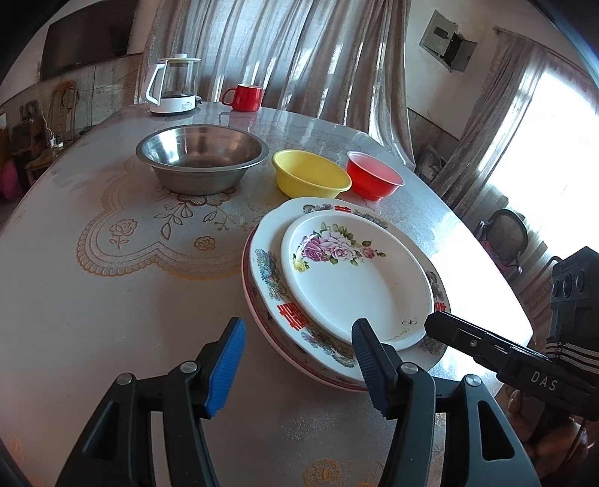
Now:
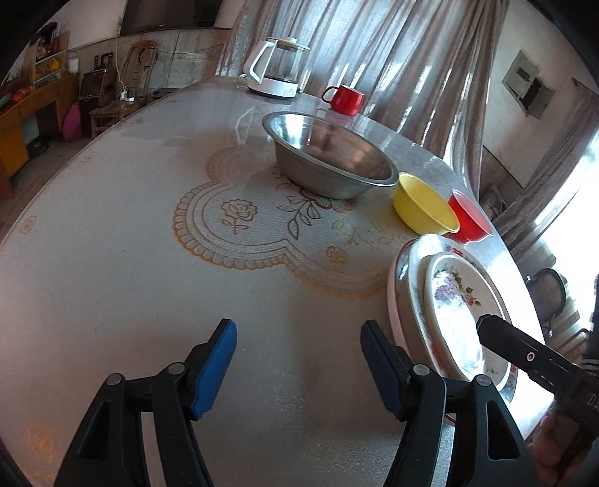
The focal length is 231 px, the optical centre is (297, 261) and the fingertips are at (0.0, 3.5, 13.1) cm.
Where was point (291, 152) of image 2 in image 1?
[156, 168]
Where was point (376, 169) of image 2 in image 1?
[248, 153]
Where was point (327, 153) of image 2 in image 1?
[205, 154]
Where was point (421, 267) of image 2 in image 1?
[278, 233]
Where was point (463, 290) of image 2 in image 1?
[358, 244]
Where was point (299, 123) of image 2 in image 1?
[172, 137]
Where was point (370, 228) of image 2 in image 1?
[245, 211]
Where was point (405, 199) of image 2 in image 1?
[280, 173]
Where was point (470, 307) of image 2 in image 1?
[370, 260]
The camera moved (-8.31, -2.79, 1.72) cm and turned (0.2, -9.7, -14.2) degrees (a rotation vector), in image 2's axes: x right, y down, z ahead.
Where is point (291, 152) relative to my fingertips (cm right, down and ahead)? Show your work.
Match in image 1: (156, 168)
Lens distortion: too large to triangulate
Estimated depth ≈ 20.1 cm
Right of the camera ≈ -0.6 cm
Down from the camera ≈ -10.4 cm
From the fingertips = (right, down, depth) - fingertips = (-0.6, -10.4, 20.1) - (0.0, 3.5, 13.1) = (-0.6, -13.9, 7.0) cm
Would closing now pinch that exact spot? no
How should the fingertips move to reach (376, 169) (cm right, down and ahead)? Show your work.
Match in image 1: (248, 153)
Lens distortion: too large to triangulate
Estimated depth ≈ 27.5 cm
Right of the camera ≈ 10.4 cm
Down from the camera ≈ -12.1 cm
From the fingertips = (right, down, depth) - fingertips = (10.4, -12.1, 27.5) - (0.0, 3.5, 13.1) = (10.4, -15.6, 14.4) cm
Would closing now pinch that exact spot? no
